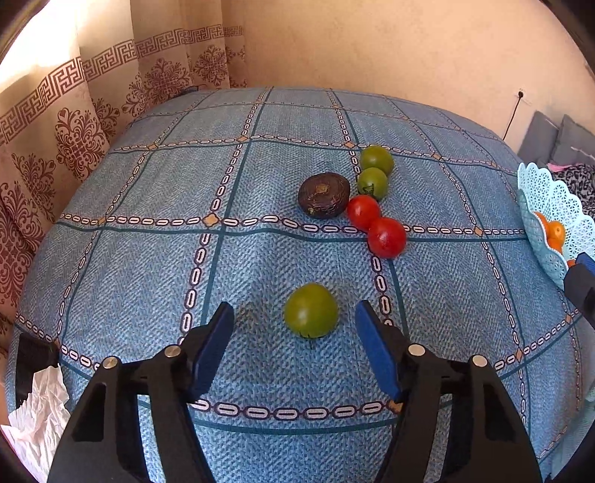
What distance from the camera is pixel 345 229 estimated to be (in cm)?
17.9

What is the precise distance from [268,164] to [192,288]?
13.8cm

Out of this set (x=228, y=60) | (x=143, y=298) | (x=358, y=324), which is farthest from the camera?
(x=228, y=60)

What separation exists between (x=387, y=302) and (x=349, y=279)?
0.031 meters

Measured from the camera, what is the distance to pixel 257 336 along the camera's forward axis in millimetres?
124

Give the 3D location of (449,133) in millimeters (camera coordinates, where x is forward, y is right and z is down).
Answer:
(317, 274, -196)

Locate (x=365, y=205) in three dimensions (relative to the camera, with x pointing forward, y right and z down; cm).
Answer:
(16.5, 5.0, -2.7)

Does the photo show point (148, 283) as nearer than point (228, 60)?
Yes

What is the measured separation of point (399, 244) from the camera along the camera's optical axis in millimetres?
151

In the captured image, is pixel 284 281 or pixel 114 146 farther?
pixel 114 146

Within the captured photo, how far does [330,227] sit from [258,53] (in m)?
1.078

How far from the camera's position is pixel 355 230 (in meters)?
0.178

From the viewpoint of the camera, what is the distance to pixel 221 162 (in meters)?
0.225

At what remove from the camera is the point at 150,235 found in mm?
164

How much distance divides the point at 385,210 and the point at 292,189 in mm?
83

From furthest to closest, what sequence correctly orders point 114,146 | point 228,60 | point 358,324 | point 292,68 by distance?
point 292,68
point 228,60
point 114,146
point 358,324

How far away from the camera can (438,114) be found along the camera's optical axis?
381 mm

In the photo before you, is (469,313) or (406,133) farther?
(406,133)

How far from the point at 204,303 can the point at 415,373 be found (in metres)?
0.122

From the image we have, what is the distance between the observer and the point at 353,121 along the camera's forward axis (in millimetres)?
297

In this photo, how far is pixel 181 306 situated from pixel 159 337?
0.086ft

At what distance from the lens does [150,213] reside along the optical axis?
6.98 inches

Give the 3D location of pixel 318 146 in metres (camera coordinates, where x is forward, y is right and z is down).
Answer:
(0.252, 0.025, -0.111)
